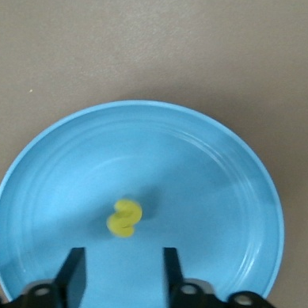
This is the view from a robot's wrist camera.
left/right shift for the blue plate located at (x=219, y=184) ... 6.4 cm right
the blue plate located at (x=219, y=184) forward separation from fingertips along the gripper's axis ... 5.4 cm
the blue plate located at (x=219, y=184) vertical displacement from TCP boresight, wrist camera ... 3.2 cm up
